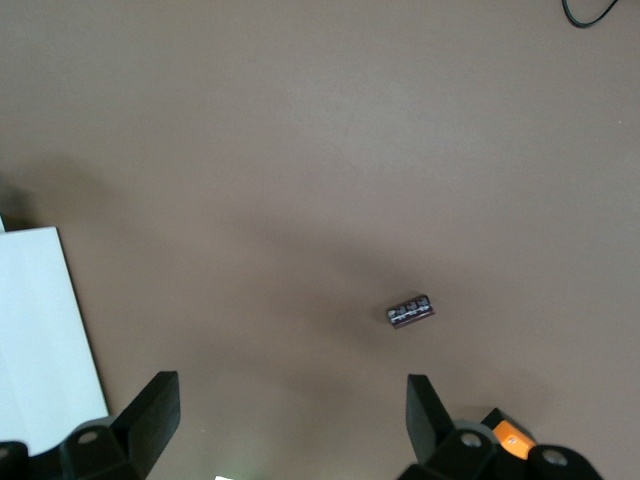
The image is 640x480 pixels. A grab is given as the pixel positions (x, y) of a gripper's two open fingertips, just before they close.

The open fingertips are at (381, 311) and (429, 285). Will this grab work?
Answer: No

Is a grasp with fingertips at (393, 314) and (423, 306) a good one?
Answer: No

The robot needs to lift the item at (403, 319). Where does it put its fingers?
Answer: [[404, 295], [416, 323]]

